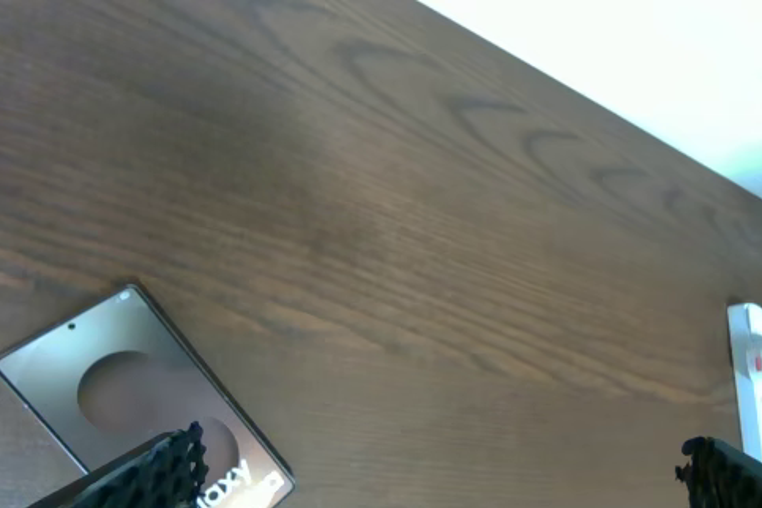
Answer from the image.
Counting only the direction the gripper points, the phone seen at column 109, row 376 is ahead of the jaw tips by 6.5 in.
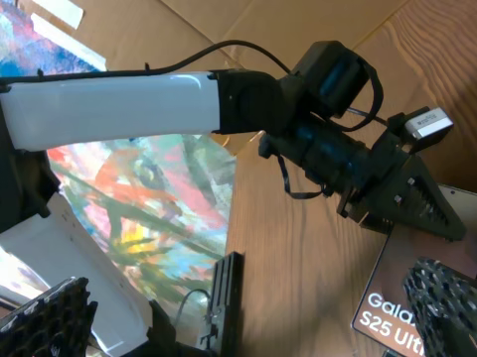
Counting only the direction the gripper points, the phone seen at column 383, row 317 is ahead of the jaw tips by 5.3 in.
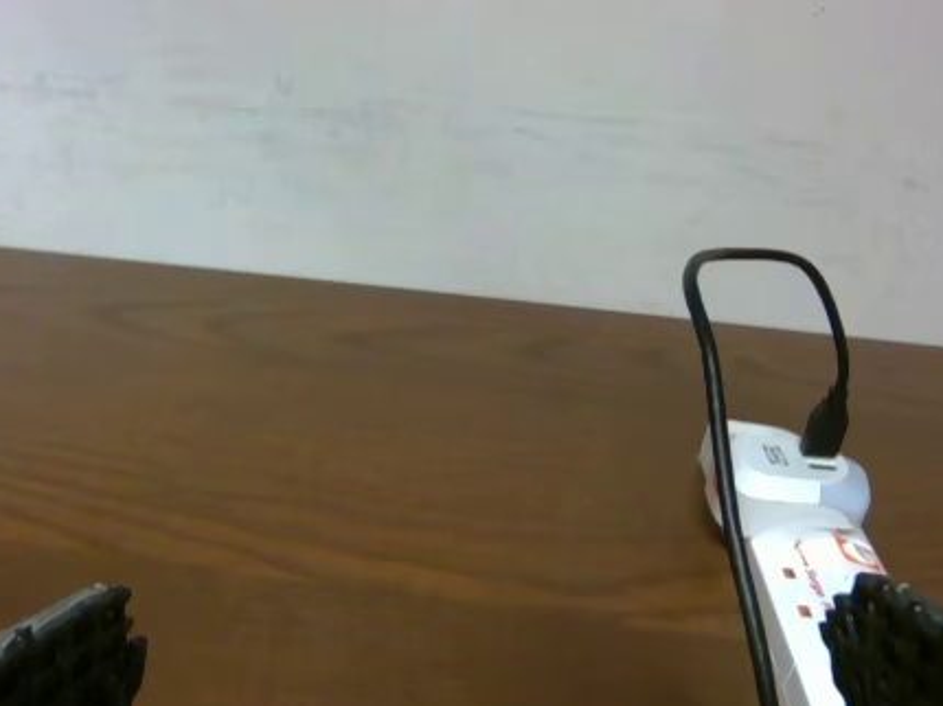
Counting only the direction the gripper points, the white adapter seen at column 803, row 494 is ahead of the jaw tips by 7.9 in.
